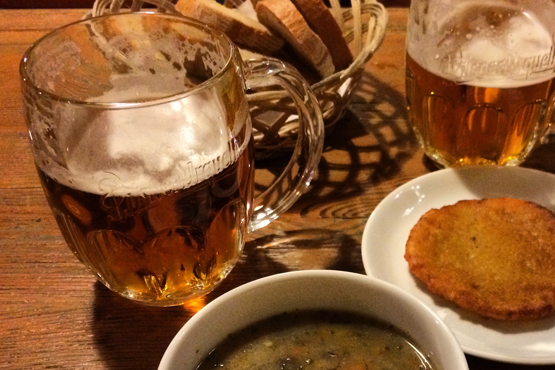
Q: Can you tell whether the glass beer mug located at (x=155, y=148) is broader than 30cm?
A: no
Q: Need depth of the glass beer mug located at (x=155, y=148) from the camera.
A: Roughly 37.7cm from the viewpoint.
